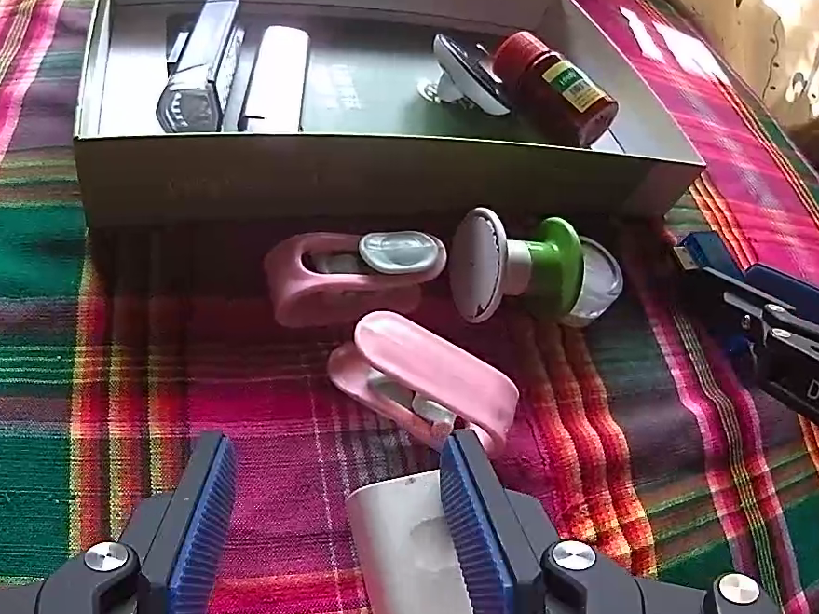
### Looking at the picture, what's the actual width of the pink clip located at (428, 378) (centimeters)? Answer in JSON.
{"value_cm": 2.5}

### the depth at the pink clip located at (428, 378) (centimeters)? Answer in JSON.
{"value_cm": 13.5}

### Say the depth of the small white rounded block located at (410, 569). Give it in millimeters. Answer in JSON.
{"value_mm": 113}

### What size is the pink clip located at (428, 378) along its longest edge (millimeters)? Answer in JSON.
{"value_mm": 46}

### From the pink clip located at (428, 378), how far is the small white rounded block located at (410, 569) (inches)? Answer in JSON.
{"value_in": 1.8}

